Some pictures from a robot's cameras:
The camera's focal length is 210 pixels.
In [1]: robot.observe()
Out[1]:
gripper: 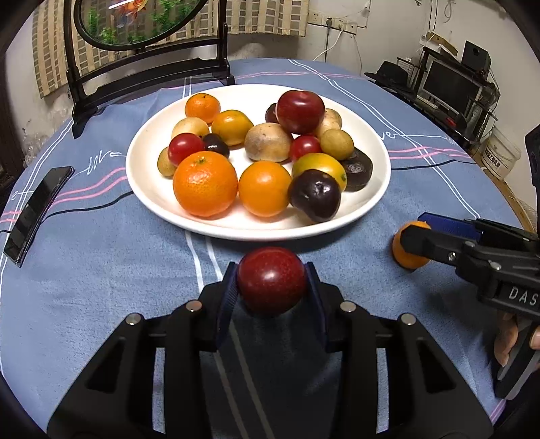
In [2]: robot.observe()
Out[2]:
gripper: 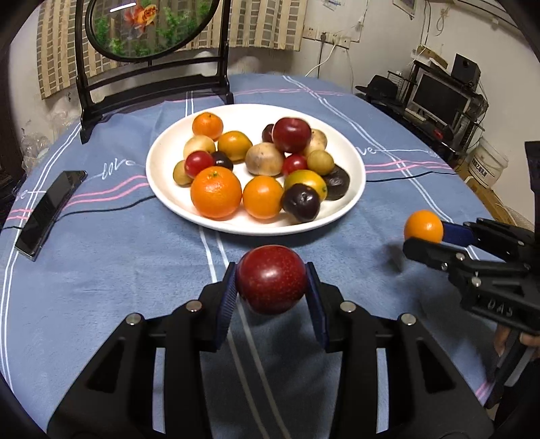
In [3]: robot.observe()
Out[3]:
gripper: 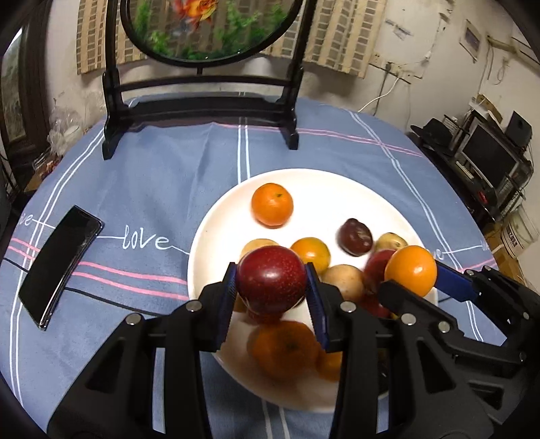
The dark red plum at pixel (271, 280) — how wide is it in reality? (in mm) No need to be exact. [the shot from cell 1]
34
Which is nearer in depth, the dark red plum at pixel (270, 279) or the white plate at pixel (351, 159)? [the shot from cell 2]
dark red plum
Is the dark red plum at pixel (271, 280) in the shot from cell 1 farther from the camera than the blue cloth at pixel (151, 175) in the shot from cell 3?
no
